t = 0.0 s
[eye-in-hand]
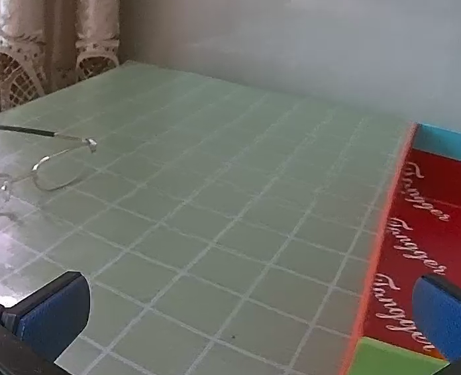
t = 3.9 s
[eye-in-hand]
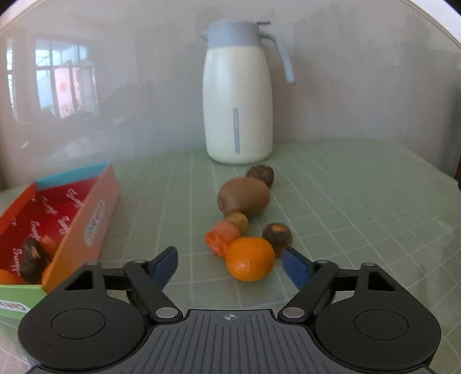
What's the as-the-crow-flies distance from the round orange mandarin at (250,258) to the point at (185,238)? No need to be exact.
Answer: 0.09 meters
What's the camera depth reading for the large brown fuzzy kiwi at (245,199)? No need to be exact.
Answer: 0.22 meters
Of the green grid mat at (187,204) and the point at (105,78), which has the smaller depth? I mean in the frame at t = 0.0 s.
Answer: the green grid mat at (187,204)
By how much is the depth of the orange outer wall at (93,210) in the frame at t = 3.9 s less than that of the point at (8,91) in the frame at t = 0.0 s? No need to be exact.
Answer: 0.38 meters
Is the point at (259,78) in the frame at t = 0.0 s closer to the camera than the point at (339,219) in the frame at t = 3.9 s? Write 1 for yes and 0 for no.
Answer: 0
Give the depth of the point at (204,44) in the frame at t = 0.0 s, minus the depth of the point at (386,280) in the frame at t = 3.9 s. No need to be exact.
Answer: 0.55 meters
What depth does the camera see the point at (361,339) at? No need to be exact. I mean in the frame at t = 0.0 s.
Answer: 0.15 meters
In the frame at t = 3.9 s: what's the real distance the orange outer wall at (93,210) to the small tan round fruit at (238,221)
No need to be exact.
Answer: 0.16 meters
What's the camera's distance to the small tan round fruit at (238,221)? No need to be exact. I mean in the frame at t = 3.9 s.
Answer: 0.21 meters
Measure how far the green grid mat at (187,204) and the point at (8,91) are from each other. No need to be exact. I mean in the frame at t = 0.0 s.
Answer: 0.40 meters
